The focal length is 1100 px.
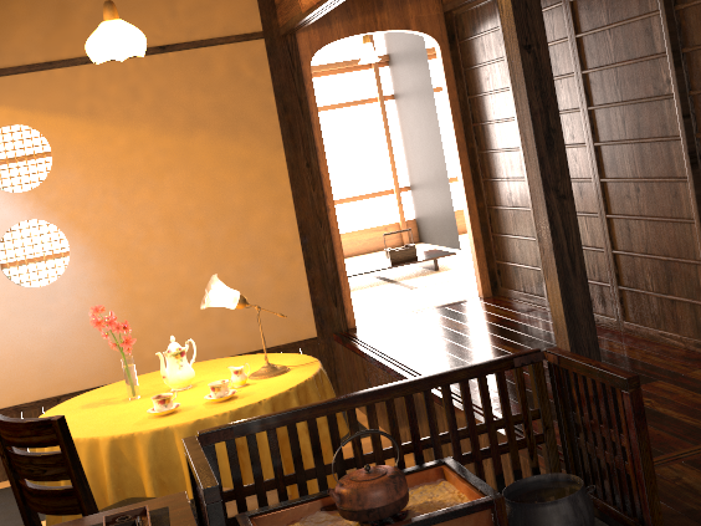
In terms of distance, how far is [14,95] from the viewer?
22.5 ft

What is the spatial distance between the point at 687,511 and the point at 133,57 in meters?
4.85

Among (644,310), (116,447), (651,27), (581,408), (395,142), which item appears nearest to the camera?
(581,408)

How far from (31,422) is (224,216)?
3.45 m

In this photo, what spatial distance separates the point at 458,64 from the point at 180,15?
6.24 ft

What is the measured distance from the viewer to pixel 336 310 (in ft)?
24.4

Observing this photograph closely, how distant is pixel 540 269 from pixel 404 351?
1101 millimetres

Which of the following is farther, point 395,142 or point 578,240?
point 395,142

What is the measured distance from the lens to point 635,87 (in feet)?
17.0

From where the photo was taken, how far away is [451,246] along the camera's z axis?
10.9m

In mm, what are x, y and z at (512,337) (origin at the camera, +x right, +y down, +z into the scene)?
(915, 418, 6224)

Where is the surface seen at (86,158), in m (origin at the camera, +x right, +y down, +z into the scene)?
(-1.65, -0.66, 6.98)

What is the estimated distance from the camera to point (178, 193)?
7.13m

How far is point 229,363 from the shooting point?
5645mm

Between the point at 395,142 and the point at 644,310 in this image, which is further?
the point at 395,142

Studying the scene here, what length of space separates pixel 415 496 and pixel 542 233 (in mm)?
1001

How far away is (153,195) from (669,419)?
12.9ft

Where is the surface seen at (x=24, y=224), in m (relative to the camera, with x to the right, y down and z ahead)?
(-5.03, -0.61, 17.35)

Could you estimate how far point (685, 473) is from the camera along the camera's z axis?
3.63 m

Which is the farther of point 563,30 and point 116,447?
point 563,30

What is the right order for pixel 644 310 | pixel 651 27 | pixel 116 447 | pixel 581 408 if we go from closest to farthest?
pixel 581 408 < pixel 116 447 < pixel 651 27 < pixel 644 310

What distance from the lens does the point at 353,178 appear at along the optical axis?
16.0 m

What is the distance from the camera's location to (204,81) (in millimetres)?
7119
